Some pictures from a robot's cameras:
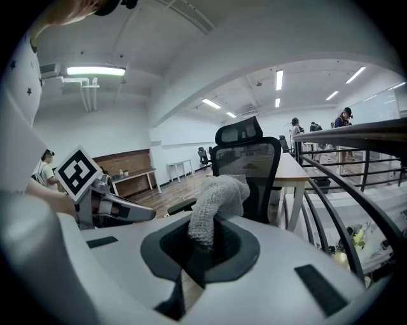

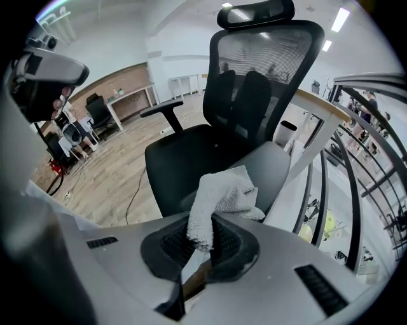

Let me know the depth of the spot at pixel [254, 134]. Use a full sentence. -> In camera coordinates, the spot at pixel [254, 134] has a depth of 0.35 meters.
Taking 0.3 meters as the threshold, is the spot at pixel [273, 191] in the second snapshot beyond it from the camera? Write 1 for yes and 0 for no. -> 0
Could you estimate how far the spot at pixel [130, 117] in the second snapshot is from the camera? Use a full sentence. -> The estimated depth of the spot at pixel [130, 117] in the second snapshot from the camera is 2.21 meters.
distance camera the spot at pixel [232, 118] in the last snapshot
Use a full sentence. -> The z-distance from the camera to the spot at pixel [232, 118] in the last snapshot is 0.41 meters.
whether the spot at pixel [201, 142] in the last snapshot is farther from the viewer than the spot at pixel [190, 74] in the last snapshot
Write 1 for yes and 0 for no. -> 0
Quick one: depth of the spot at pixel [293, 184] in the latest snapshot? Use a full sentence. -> The distance between the camera and the spot at pixel [293, 184] in the latest snapshot comes out to 0.62 meters.
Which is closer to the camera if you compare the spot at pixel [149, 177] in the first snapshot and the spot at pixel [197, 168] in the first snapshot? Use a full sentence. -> Comparing how far the spot at pixel [149, 177] in the first snapshot and the spot at pixel [197, 168] in the first snapshot are from the camera, the nearer is the spot at pixel [149, 177] in the first snapshot.
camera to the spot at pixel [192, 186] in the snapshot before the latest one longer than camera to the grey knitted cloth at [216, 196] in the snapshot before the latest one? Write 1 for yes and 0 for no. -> 1
